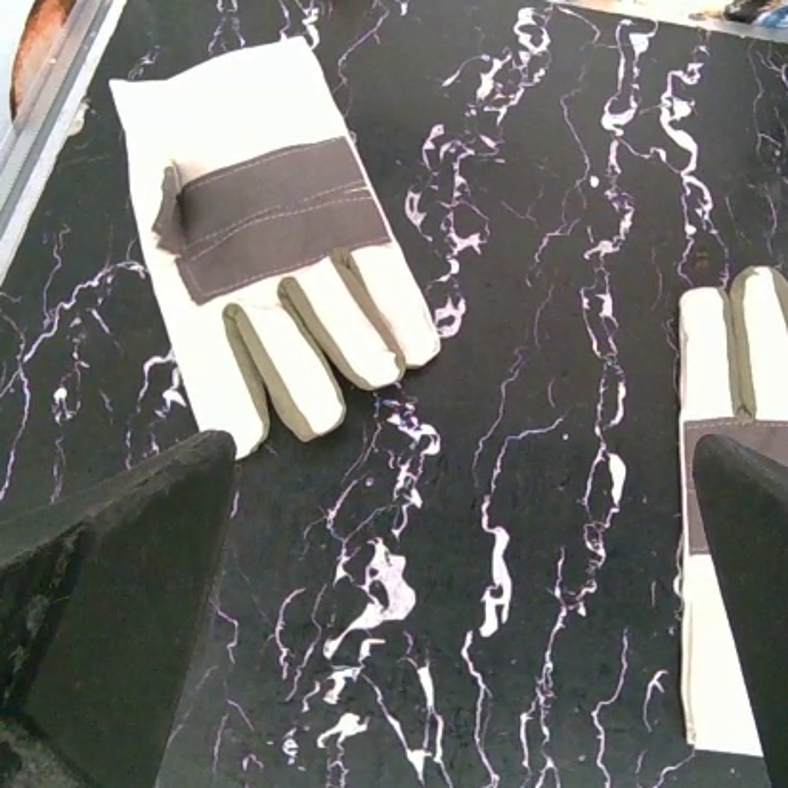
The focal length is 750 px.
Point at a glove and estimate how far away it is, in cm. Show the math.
Pixel: (276, 262)
Opposite edges: (152, 279), (377, 206)
Size in the image = √((377 - 152)² + (279 - 206)²) = 237 px
Actual size ≈ 13.1 cm
Depth = focal length × actual size / size in the image = 750 × 13.1 / 237 = 41.5 cm
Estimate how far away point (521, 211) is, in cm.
45.6
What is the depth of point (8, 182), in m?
0.465
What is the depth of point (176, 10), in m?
0.497
